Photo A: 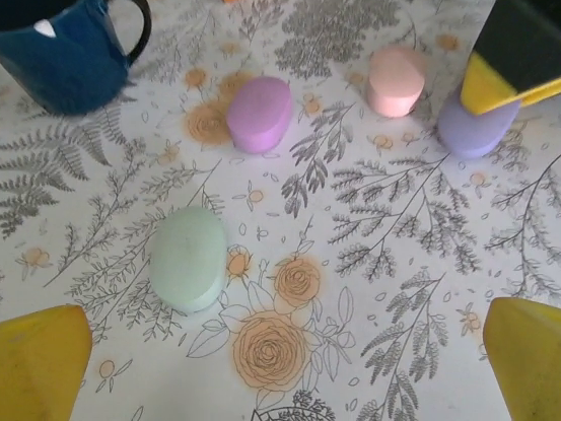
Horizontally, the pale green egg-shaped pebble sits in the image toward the left.
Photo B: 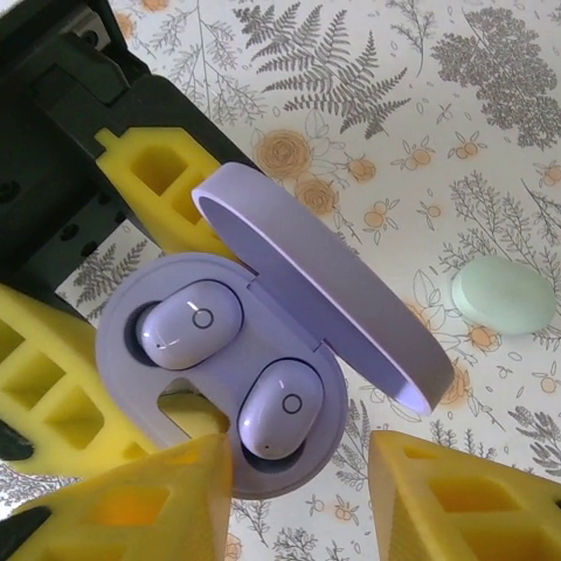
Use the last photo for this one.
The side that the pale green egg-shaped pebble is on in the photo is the right.
